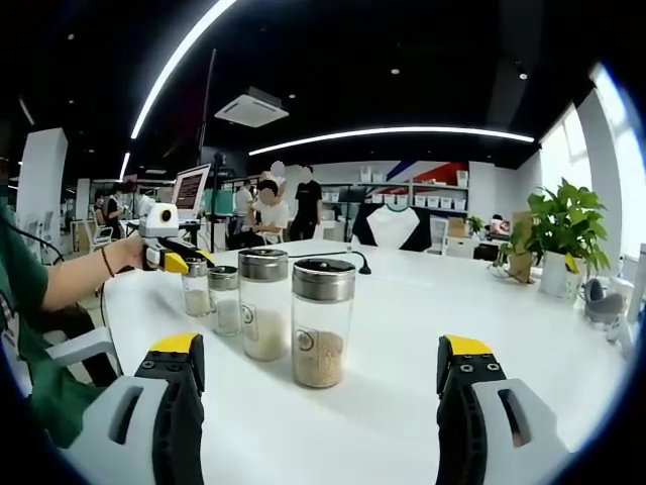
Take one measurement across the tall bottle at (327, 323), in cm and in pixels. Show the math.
Real size ~ 4.9 cm
Opposite edges: (290, 322), (349, 324)
Size in the image = sqrt((349 - 290)**2 + (324 - 322)**2) = 59 px
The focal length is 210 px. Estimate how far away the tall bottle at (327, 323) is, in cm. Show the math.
Depth = focal length * real size / size in the image = 210 * 4.9 / 59 = 17.4 cm
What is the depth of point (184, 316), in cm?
27.2
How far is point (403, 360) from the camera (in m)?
0.214
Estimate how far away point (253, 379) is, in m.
0.175
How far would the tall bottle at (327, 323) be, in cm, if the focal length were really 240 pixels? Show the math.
Depth = focal length * real size / size in the image = 240 * 4.9 / 59 = 19.9 cm
